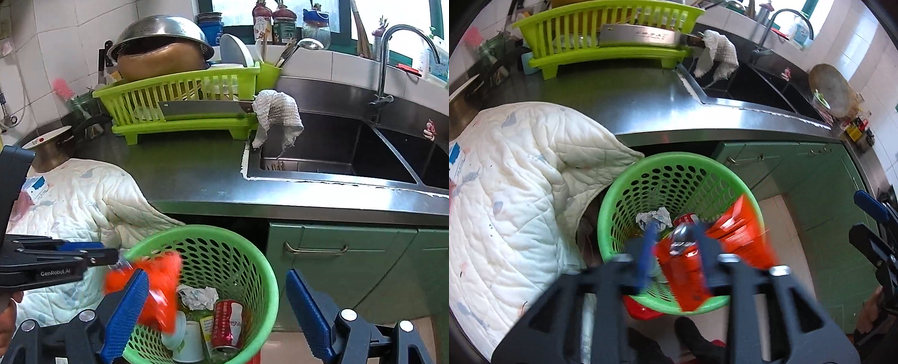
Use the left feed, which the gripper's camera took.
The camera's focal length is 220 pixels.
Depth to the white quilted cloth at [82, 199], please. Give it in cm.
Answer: about 36.8 cm
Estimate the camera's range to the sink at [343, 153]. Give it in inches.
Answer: about 29.5 in
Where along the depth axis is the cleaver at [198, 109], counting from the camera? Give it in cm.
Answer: about 47.0 cm
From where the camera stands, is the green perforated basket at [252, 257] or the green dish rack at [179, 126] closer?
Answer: the green perforated basket
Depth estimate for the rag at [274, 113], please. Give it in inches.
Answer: about 16.5 in
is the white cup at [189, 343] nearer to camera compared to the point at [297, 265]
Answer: yep
